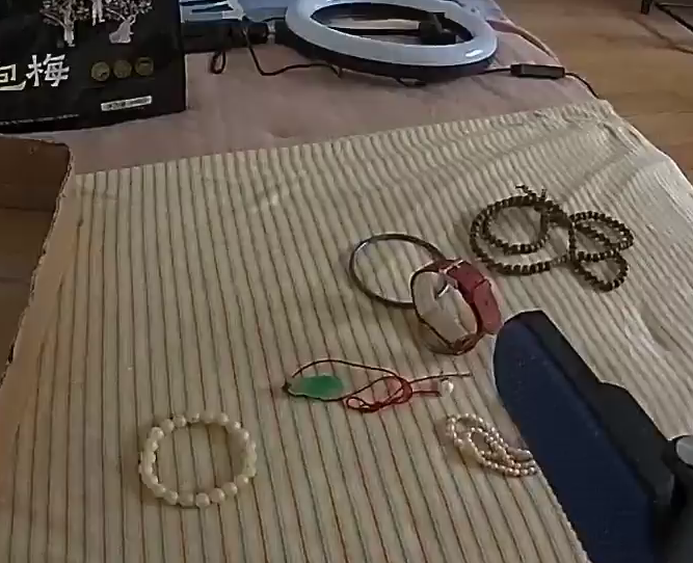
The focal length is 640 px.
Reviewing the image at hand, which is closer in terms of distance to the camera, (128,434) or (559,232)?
(128,434)

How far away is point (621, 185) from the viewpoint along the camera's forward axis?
541 mm

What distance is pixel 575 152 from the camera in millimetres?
575

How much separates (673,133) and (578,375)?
1.458 meters

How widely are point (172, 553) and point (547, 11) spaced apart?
190.5 centimetres

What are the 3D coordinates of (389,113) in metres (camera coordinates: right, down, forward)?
(0.043, -0.159, 0.600)

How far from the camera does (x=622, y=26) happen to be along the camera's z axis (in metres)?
1.791

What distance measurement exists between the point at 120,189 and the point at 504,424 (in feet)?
1.069

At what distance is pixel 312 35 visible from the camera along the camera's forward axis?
25.55 inches

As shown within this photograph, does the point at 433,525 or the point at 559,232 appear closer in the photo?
the point at 433,525

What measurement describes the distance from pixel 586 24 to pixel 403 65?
142.3cm

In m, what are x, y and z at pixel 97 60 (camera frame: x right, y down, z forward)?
(-0.217, -0.190, 0.505)

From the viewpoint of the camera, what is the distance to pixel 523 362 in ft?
0.352

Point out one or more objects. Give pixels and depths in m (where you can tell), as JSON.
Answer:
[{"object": "black snack bag", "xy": [56, 42], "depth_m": 0.487}, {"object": "metal bangle", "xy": [391, 267]}, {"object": "red-strap watch", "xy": [453, 301]}, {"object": "white bead bracelet", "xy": [196, 459]}, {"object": "pearl strand", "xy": [487, 444]}, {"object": "brown bead necklace", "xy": [555, 239]}]

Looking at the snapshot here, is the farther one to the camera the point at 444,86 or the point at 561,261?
the point at 444,86

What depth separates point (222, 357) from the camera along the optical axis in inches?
14.71

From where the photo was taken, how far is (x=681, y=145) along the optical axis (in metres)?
1.288

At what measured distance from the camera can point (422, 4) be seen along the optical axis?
78.0 cm
